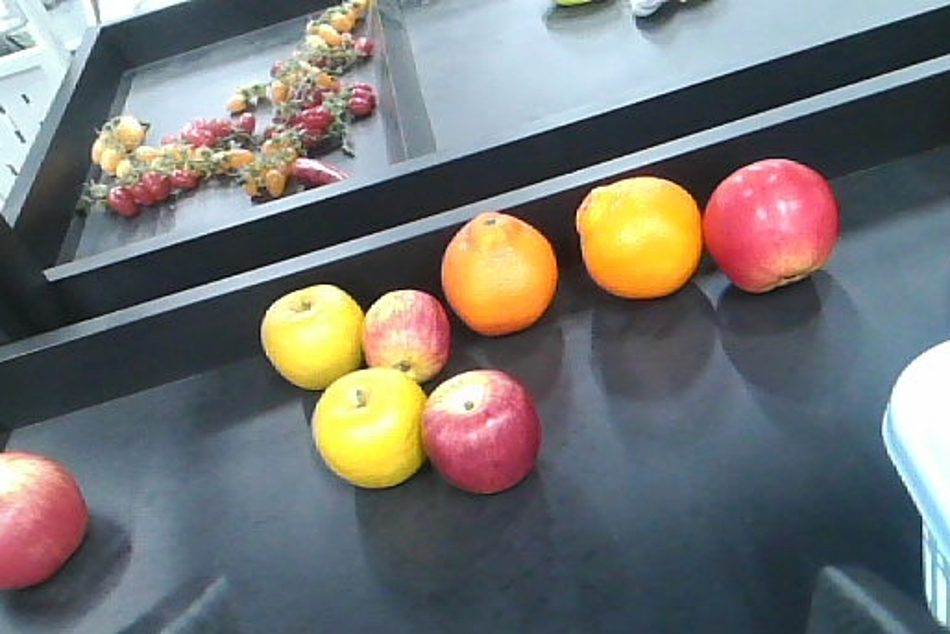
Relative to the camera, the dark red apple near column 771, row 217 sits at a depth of 637 mm.
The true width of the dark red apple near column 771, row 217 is 92 mm.
